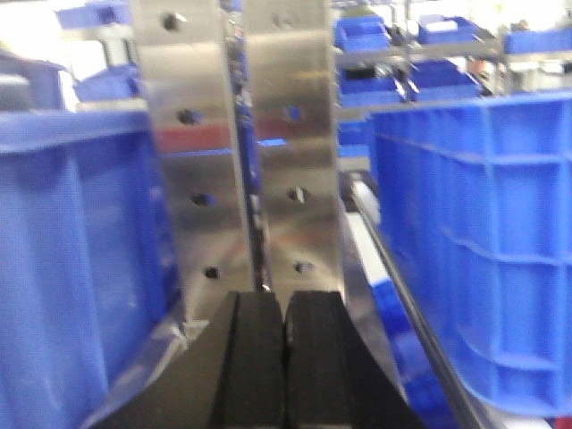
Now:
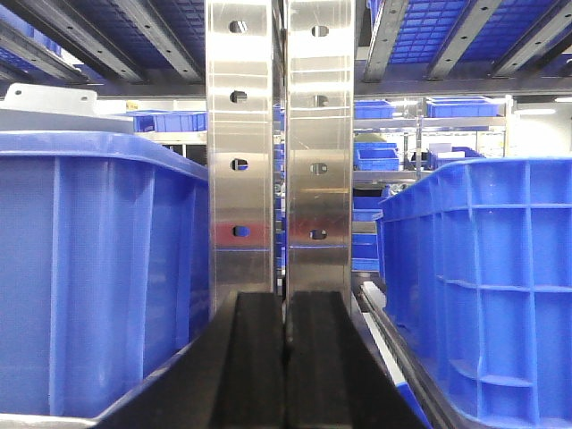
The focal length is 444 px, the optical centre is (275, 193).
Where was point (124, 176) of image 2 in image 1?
[29, 166]
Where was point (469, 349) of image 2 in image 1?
[481, 321]
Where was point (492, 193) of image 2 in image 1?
[516, 140]
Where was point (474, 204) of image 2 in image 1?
[492, 157]
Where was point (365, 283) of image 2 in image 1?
[356, 184]
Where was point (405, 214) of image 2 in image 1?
[400, 135]
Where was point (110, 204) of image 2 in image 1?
[13, 210]
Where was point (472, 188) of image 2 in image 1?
[491, 136]
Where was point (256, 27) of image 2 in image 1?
out of view
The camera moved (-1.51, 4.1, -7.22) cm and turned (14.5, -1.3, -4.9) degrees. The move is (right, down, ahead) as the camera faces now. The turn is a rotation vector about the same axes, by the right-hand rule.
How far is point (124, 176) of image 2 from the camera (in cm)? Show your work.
In image 1: (29, 166)
Lens distortion: small
Without the rotation = (29, 166) rotated by (-14.5, 1.3, 4.9) degrees = (38, 258)
Shift in x = 38 - 124 = -86 px
Pixels from centre = 38 - 275 = -237 px
Depth = (focal length * move right - pixels from centre * move ahead) / shift = (444 * (-1.51) - (-237) * (-7.22)) / (-86) = (-670.44 - 1711.14) / (-86) = -2381.58 / (-86) = 27.7 cm
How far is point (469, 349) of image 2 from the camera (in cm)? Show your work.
In image 1: (481, 321)
Lens distortion: small
Without the rotation = (481, 321) rotated by (-14.5, 1.3, 4.9) degrees = (501, 479)
Shift in y = 479 - 349 = 130 px
Pixels from centre = 479 - 193 = 286 px
Depth = (focal length * move down - pixels from centre * move ahead) / shift = (444 * 4.1 - 286 * (-7.22)) / 130 = (1820.4 - (-2064.92)) / 130 = 3885.32 / 130 = 29.9 cm
